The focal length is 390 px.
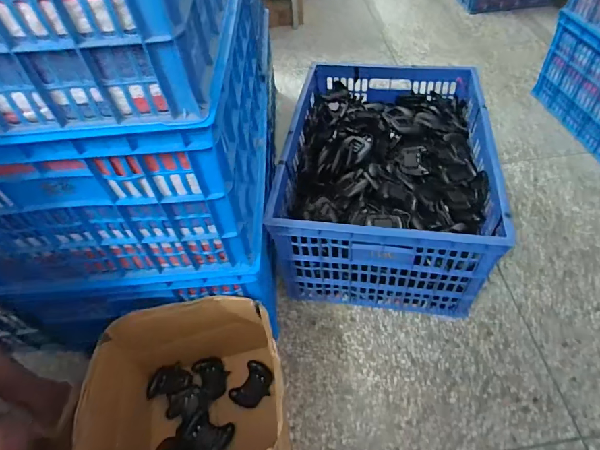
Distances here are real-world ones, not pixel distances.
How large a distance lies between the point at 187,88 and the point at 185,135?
0.076m

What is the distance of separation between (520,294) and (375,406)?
64.1 centimetres

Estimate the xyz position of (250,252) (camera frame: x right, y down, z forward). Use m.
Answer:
(-0.113, 0.062, 0.911)

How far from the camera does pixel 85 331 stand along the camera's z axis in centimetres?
127.9

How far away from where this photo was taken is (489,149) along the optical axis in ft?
3.786

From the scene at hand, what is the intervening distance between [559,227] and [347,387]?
104.8 cm

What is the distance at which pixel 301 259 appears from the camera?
1.149 metres

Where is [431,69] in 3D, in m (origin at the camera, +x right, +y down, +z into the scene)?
(0.515, -0.609, 1.475)

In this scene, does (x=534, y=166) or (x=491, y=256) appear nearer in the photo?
(x=491, y=256)

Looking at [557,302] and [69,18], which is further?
[557,302]

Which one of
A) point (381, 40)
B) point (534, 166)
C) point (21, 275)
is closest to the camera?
point (21, 275)

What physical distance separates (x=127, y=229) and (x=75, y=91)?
318mm

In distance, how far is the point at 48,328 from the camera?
1.227 meters

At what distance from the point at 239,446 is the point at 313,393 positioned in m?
0.240

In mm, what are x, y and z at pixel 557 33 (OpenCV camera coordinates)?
(1196, -889, 1709)

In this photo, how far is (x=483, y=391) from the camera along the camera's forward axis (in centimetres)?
112.1

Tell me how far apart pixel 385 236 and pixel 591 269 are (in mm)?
873

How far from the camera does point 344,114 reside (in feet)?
4.622

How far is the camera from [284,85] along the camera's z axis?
2.316 meters

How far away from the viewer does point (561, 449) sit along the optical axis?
1.034m

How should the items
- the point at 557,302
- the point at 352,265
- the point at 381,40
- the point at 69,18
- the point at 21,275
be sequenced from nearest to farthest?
the point at 69,18, the point at 21,275, the point at 352,265, the point at 557,302, the point at 381,40

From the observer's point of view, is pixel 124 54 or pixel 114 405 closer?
pixel 124 54

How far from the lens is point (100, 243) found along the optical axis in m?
0.846
